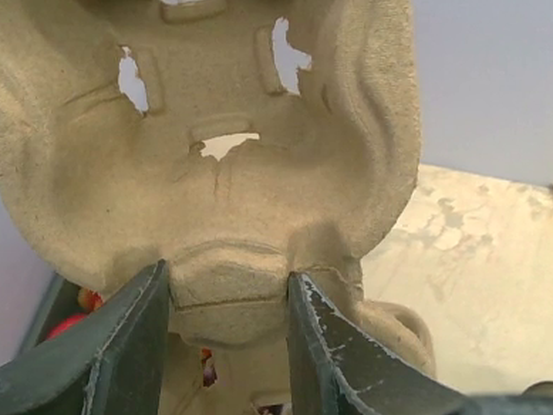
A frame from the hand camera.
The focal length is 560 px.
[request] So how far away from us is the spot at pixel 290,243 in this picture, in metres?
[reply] 0.146 m.
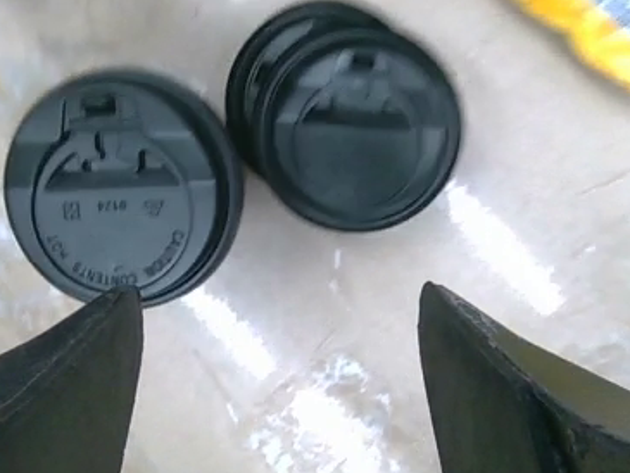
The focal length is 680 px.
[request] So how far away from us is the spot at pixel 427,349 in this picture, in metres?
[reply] 0.143 m.
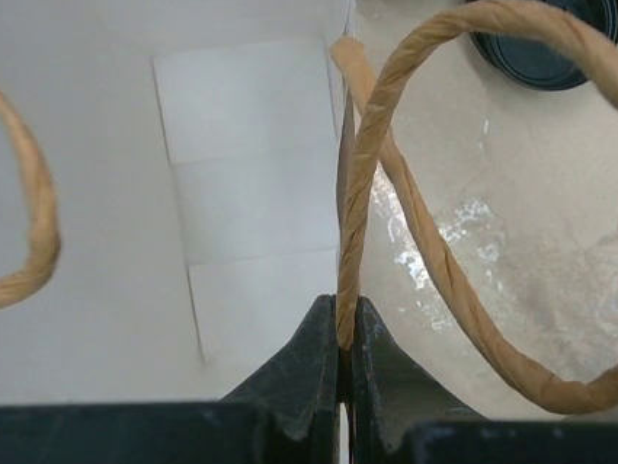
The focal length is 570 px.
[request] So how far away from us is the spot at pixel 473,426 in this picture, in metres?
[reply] 0.033 m.
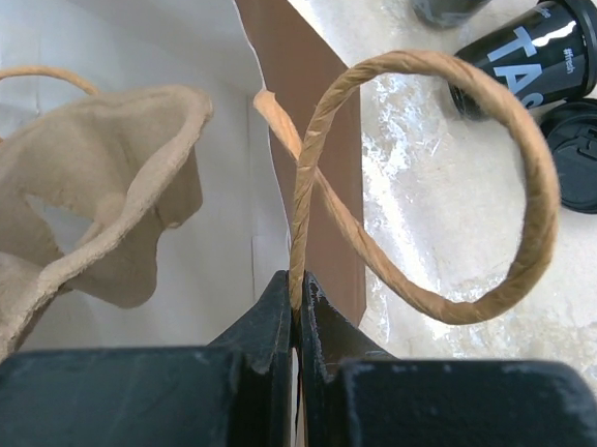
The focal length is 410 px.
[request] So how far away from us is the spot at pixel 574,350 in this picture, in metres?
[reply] 0.395 m.
